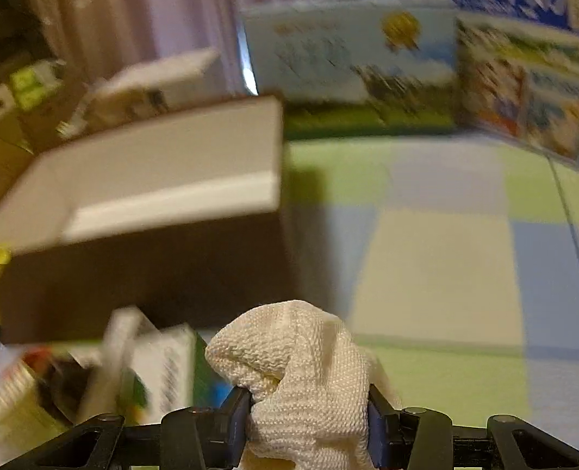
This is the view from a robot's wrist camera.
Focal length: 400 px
- is the brown box at pixel [144, 246] closer than 660 mm to the camera
(Y/N)
- Y
- I need to know which is nearer the camera, the balled white knitted cloth at pixel [307, 409] or the paper cup at pixel [13, 409]. Answer in a sentence.
- For the balled white knitted cloth at pixel [307, 409] versus the paper cup at pixel [13, 409], closer to the camera is the balled white knitted cloth.
- Depth of the spot at [432, 215] from the viewer? Answer in a sentence.
- The camera is separated from the spot at [432, 215] by 421 mm.
- Okay, the spot at [562, 393] versus the spot at [3, 167]: which one's closer to the camera? Answer in a sentence.
- From the camera's viewpoint, the closer of the spot at [562, 393] and the spot at [3, 167] is the spot at [562, 393].
- Looking at this photo, what's the depth of the spot at [106, 386]? Answer in a sentence.
- The spot at [106, 386] appears at a camera distance of 266 mm.
- Report the depth value at the spot at [325, 277]. Answer in a sentence.
- In this image, the depth of the spot at [325, 277] is roughly 374 mm.
- Judging from the image, how far is the spot at [432, 215] from the brown box at pixel [144, 246]? Answer in a sentence.
- The 3D distance between the spot at [432, 215] and the brown box at pixel [144, 246] comes to 294 mm.
- Tell me how far into the scene the spot at [523, 357] sits, measured from the camera. Answer in a sentence.
- Relative to the camera, the spot at [523, 357] sits at a depth of 271 mm.
